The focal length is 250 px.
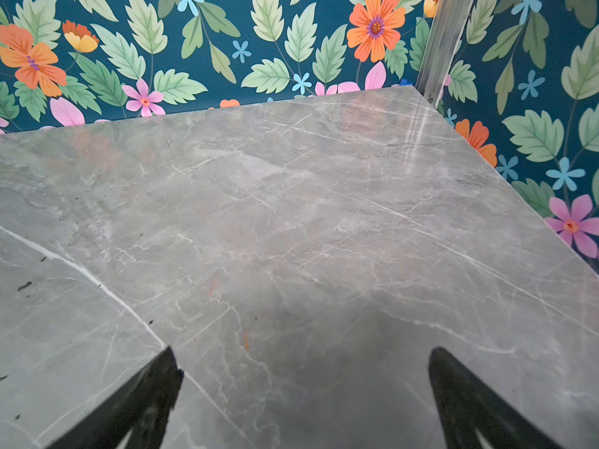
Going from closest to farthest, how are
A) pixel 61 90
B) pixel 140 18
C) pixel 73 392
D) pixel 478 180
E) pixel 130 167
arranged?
pixel 73 392, pixel 478 180, pixel 130 167, pixel 140 18, pixel 61 90

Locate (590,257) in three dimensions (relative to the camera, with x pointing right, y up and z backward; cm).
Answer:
(29.0, -3.1, -24.7)

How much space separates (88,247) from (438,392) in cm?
28.4

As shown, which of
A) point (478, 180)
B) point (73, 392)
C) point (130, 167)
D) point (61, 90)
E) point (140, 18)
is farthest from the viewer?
point (61, 90)

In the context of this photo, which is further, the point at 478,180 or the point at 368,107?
the point at 368,107

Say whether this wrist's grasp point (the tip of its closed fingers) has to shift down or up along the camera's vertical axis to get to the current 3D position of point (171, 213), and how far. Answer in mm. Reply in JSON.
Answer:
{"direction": "up", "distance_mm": 58}

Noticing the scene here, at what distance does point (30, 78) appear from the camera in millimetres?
362

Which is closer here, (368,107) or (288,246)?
(288,246)

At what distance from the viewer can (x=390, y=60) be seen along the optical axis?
0.404m

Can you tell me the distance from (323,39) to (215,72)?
6.72 inches

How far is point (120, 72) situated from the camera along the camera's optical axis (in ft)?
1.208

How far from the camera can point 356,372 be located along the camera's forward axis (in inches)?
6.36

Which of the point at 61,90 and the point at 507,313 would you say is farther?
the point at 61,90

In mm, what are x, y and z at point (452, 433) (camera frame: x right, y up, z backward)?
(49, -63, -82)

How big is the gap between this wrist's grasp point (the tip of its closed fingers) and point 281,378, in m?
0.080

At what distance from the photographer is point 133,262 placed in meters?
0.221

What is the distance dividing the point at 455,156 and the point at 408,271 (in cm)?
16.5

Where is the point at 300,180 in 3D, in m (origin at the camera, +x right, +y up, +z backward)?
(0.003, 0.046, -0.276)

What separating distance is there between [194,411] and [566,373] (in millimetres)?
227

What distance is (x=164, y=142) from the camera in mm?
337

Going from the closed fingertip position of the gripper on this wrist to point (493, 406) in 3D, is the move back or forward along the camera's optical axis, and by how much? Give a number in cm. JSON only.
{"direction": "back", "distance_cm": 2.8}

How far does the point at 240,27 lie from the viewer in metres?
0.350

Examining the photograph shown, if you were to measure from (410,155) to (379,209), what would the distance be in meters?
0.095

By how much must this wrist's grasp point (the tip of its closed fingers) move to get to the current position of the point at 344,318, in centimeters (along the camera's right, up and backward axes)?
(3.3, -1.5, -8.7)

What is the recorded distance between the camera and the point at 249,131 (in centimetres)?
34.2

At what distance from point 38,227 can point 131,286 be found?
139 mm

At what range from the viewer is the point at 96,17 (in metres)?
0.324
